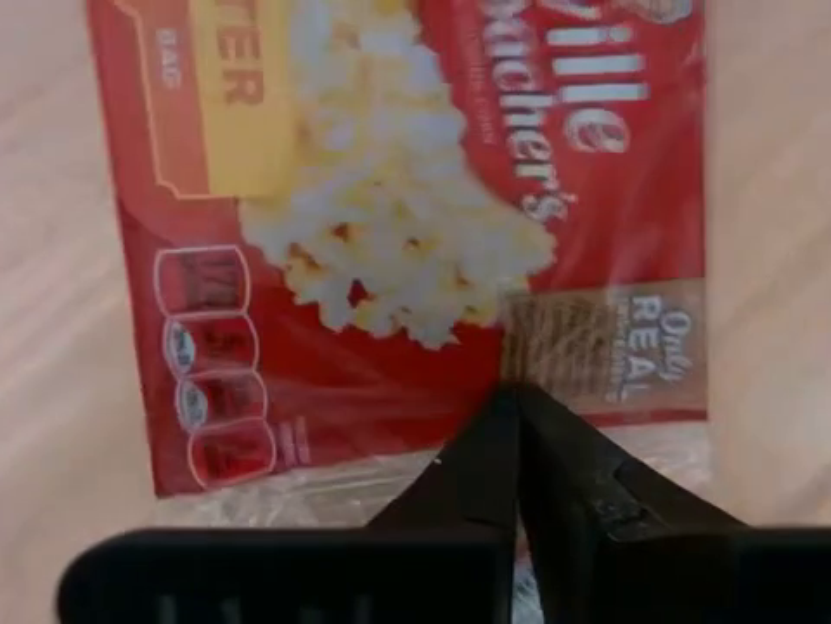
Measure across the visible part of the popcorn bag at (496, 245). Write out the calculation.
Real size ≈ 10.6 cm
Opposite edges: (125, 247), (701, 244)
Apparent size = √((701 - 125)² + (247 - 244)²) = 576 px
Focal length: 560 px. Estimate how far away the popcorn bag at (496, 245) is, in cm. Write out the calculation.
Distance from the camera = focal length · real size / apparent size = 560 · 10.6 / 576 = 10.3 cm
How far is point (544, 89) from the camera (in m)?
0.102
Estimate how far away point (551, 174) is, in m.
0.104
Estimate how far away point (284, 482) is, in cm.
10.1
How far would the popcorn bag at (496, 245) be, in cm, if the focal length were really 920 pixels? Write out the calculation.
Distance from the camera = focal length · real size / apparent size = 920 · 10.6 / 576 = 16.9 cm
